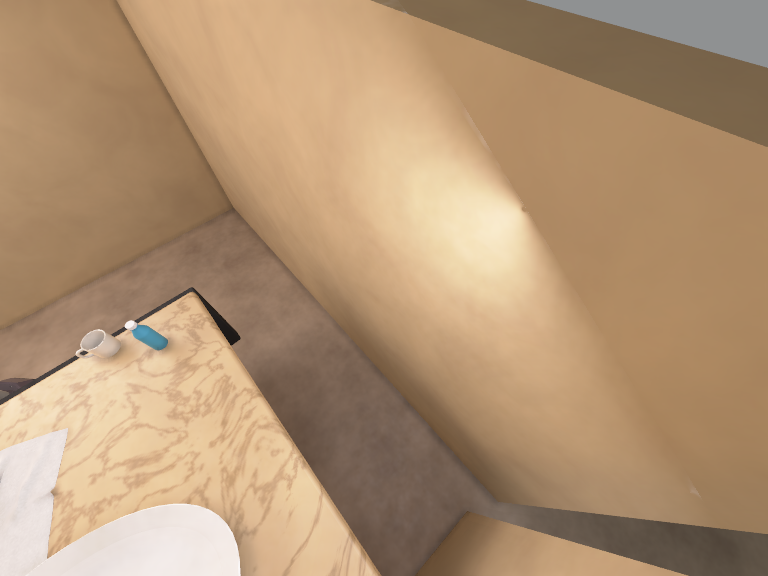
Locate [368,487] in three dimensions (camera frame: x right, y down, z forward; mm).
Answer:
(-84, 1078, 1695)

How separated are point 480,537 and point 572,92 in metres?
1.41

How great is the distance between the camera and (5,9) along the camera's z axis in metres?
1.47

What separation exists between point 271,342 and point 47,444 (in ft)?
3.85

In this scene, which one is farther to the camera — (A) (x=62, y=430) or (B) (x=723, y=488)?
(A) (x=62, y=430)

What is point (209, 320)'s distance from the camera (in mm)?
1309

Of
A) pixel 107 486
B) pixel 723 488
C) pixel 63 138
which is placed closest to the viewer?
pixel 723 488

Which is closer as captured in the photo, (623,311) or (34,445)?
(623,311)

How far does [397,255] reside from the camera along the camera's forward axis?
2.836ft

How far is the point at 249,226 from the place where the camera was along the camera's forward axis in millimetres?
2766

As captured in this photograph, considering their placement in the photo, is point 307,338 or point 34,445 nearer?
point 34,445

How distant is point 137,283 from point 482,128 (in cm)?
290.5

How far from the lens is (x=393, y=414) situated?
1.89m

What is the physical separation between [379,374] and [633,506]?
1.46 meters

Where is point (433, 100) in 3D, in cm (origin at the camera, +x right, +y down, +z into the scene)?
(7.4, -28.0, 46.9)

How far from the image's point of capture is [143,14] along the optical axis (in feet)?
4.68

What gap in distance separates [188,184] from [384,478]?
8.402ft

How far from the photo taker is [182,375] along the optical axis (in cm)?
118.4

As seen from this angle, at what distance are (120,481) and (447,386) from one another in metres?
1.12

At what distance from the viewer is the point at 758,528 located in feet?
1.53

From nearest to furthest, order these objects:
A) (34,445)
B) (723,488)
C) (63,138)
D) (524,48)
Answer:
(524,48) < (723,488) < (34,445) < (63,138)

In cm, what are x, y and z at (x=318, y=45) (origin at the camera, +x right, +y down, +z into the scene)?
(-12.5, -46.4, 60.0)

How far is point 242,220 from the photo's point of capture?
9.212 feet
